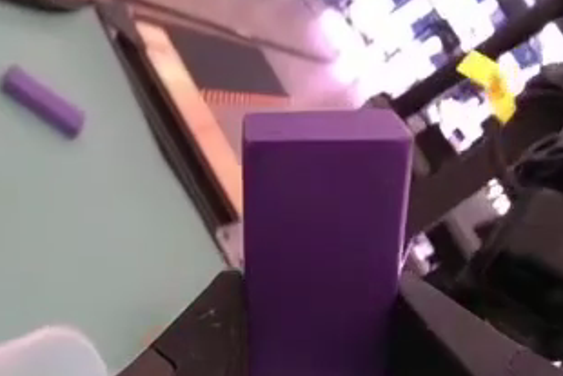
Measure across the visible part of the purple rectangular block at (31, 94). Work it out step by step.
True size: about 7.6 cm
Edges: (3, 74), (81, 128)
Size in the image = sqrt((81 - 3)^2 + (128 - 74)^2) = 95 px
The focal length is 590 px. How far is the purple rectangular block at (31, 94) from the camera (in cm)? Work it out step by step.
Distance from the camera = focal length * true size / size in the image = 590 * 7.6 / 95 = 47.2 cm
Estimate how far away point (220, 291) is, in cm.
9.7
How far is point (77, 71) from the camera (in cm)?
58.0
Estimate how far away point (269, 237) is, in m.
0.092
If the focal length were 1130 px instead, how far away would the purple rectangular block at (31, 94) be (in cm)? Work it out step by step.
Distance from the camera = focal length * true size / size in the image = 1130 * 7.6 / 95 = 90.4 cm
